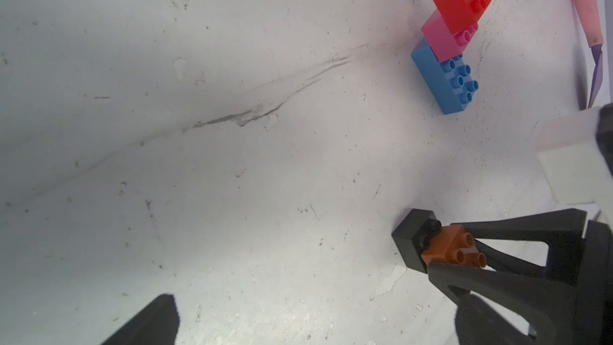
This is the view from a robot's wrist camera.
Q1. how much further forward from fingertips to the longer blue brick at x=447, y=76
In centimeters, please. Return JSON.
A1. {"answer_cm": 17.7}

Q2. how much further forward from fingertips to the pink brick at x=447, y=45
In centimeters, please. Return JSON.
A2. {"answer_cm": 16.6}

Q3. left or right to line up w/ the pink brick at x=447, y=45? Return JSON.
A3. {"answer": "right"}

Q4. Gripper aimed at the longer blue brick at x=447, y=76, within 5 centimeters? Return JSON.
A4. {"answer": false}

